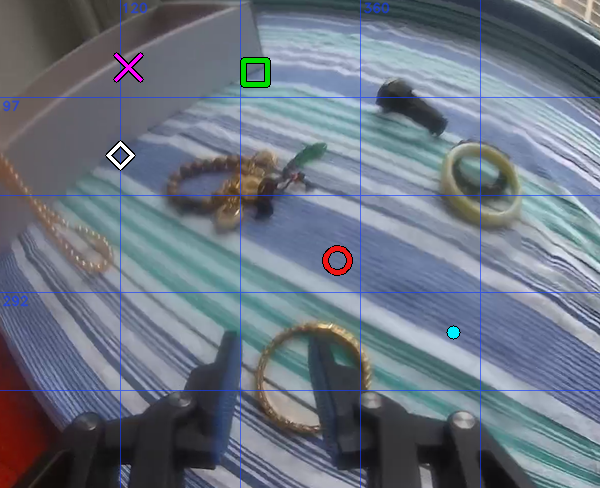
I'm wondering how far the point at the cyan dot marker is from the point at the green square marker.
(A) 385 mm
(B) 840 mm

A

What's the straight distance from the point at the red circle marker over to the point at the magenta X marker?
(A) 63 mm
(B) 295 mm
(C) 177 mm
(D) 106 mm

B

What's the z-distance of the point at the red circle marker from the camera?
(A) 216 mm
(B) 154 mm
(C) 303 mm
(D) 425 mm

A

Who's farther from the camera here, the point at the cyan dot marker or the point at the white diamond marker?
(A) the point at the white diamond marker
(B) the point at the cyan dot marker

A

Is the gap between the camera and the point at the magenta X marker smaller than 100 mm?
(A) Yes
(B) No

B

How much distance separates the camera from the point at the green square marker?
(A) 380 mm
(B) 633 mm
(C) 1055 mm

A

